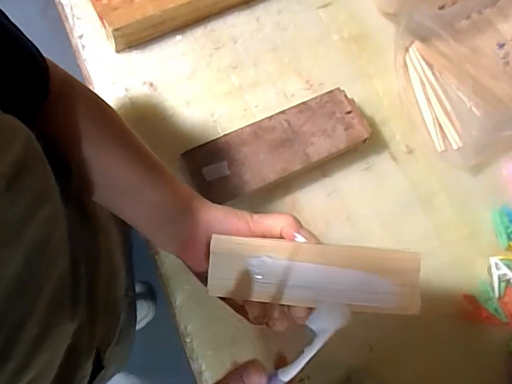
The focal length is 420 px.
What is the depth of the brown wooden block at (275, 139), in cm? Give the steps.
Edge pixels: (190, 184), (363, 112)
Real size ≈ 26.0 cm
Size in pixels = √((363 - 190)² + (184 - 112)²) = 187 px
Distance = focal length · real size / size in pixels = 420 · 26.0 / 187 = 58.4 cm
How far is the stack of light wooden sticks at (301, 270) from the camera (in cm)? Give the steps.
Edge pixels: (208, 268), (419, 285)
Real size ≈ 17.3 cm
Size in pixels = √((419 - 208)² + (285 - 268)²) = 212 px
Distance = focal length · real size / size in pixels = 420 · 17.3 / 212 = 34.3 cm
